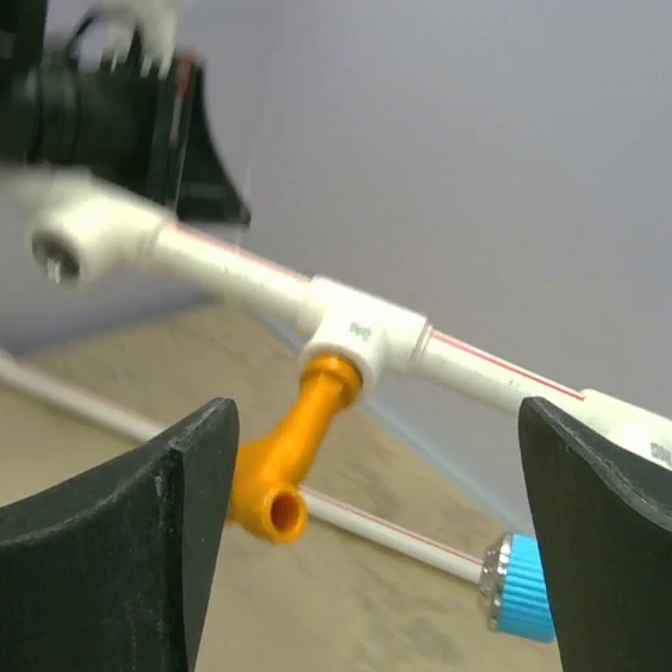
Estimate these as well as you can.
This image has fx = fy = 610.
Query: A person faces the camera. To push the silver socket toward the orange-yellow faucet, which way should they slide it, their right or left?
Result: left
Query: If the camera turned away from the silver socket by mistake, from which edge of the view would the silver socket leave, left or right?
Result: left
